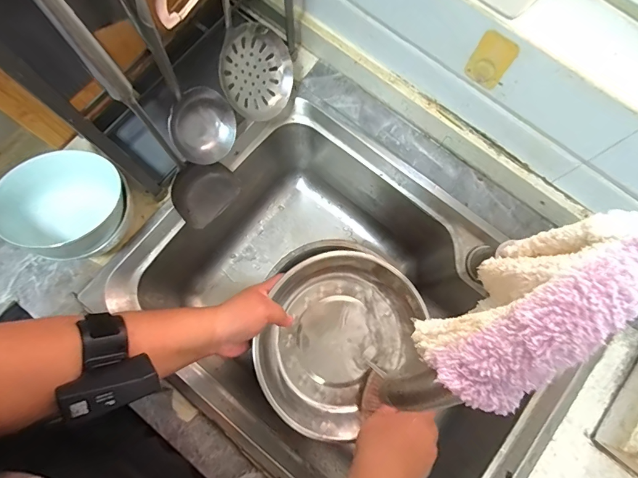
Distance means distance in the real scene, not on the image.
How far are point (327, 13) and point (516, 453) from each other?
626 millimetres

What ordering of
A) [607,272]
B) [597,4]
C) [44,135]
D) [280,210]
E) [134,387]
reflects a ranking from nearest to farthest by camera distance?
[607,272], [134,387], [597,4], [44,135], [280,210]

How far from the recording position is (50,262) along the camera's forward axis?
515 mm

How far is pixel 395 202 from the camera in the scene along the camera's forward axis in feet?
2.04

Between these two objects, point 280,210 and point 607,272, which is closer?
point 607,272

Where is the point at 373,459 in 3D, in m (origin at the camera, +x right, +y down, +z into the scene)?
(0.053, 0.211, 0.375)

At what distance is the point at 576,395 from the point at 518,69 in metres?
0.40

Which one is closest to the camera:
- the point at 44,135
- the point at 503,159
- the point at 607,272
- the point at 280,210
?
the point at 607,272

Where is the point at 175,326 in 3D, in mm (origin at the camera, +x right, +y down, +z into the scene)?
(-138, 84, 377)

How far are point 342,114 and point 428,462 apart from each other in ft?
1.48

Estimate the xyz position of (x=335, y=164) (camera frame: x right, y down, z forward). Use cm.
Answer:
(3.0, -14.2, 74.4)

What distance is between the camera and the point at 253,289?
43.7 centimetres

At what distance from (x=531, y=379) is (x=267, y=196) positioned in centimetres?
59.4

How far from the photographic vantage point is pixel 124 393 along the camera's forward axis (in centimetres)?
31.3

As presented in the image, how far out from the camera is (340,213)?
29.53 inches

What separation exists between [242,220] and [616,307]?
1.977 feet

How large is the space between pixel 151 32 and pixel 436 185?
1.311ft

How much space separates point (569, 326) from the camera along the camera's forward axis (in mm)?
182

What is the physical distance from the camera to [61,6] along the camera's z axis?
0.26 meters

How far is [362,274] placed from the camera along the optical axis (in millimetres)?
496

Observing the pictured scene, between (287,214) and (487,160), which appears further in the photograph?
(287,214)

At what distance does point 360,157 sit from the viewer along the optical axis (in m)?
0.58
